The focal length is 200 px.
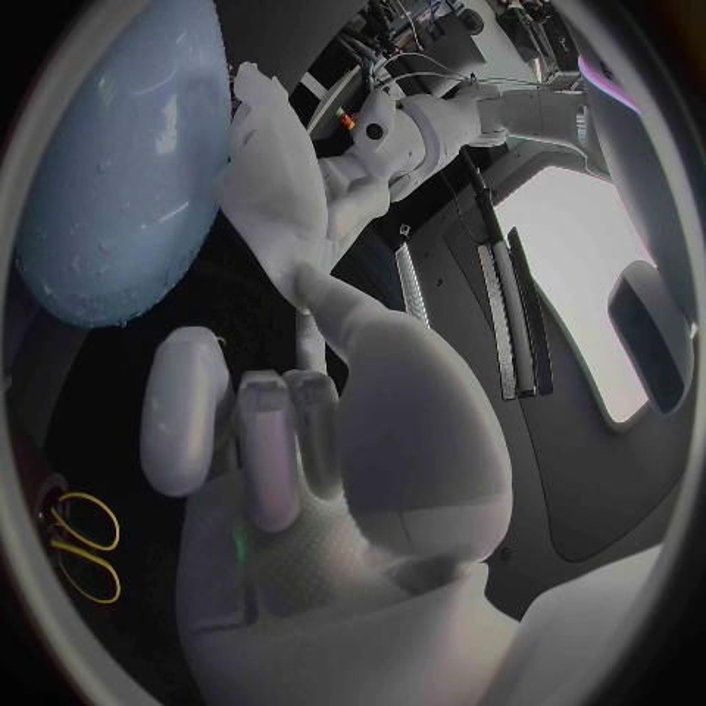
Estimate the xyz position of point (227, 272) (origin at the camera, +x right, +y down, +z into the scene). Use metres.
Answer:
(-0.474, -0.252, 0.668)

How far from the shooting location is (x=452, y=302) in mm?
1843

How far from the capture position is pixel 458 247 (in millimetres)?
1949

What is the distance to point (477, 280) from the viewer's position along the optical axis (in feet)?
5.422

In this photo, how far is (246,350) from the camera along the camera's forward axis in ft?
2.130

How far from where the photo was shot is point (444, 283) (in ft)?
6.525

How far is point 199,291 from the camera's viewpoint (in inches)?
22.19

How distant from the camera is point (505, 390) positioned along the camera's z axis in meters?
0.401

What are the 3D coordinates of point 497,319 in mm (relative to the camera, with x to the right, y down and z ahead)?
(399, -70, 433)

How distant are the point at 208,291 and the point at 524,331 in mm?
979

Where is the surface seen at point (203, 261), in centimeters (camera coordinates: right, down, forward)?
(-54.5, -27.8, 59.9)

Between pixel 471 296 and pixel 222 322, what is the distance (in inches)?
78.25

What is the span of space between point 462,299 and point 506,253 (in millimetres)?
1518

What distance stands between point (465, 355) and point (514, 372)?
1332 millimetres

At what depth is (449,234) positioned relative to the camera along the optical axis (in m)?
2.112

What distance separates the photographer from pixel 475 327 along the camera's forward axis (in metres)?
1.558
